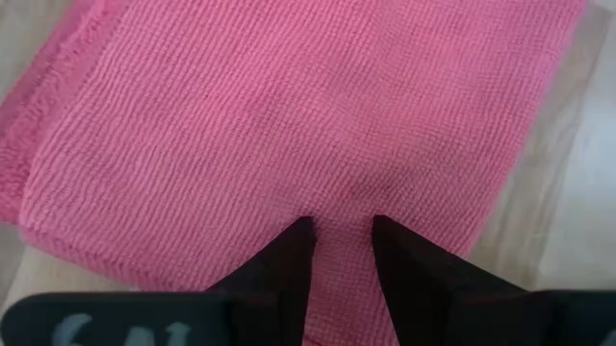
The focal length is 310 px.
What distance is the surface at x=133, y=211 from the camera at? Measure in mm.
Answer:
99 millimetres
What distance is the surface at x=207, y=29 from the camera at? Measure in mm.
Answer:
104 millimetres
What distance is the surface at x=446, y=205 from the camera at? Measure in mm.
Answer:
110 millimetres
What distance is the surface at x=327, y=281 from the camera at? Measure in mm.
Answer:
105 millimetres
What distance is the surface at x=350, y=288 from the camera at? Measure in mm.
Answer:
106 millimetres
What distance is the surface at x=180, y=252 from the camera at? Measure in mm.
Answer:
101 millimetres
